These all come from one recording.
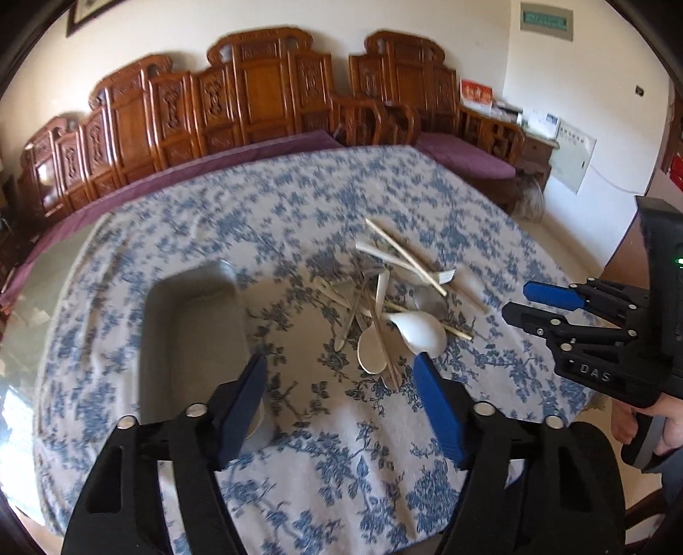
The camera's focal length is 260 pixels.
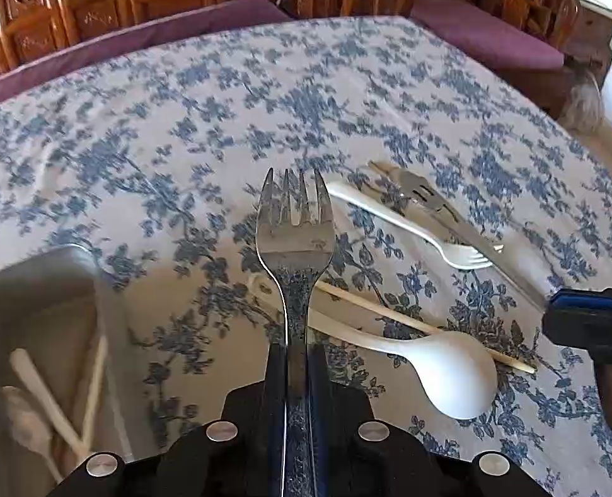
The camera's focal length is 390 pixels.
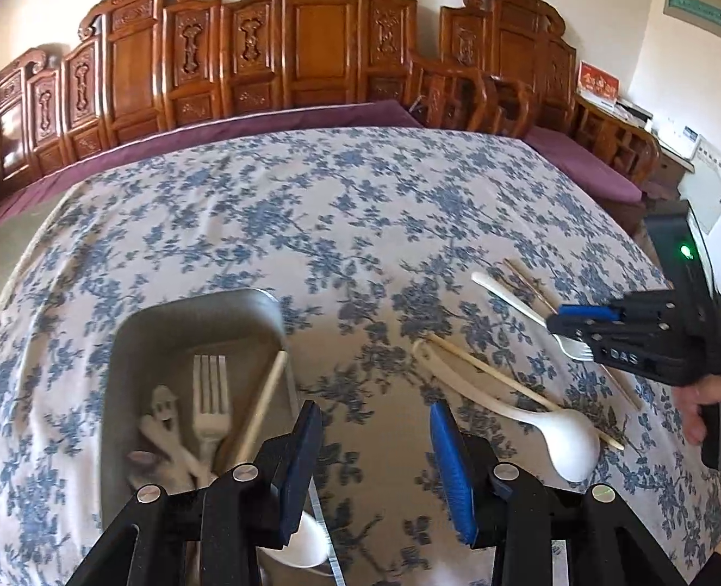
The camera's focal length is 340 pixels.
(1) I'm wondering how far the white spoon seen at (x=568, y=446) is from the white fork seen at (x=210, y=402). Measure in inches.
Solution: 9.7
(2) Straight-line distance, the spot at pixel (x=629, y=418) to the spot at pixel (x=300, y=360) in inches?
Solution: 11.5
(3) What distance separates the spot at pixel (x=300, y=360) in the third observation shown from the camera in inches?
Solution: 9.6
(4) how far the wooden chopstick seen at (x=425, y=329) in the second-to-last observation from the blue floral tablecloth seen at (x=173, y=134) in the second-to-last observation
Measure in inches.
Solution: 12.2
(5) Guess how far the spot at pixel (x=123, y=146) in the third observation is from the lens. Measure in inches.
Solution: 36.1
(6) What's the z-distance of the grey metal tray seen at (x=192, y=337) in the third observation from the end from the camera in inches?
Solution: 11.0
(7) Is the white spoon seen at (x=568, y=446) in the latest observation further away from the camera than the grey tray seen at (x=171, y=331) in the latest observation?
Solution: No.
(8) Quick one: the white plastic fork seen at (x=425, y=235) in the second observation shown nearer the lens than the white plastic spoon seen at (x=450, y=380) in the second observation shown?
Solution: No.
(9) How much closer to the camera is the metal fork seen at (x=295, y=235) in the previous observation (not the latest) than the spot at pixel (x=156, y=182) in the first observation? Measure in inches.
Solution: 30.0
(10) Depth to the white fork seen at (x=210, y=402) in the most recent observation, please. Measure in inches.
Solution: 7.9
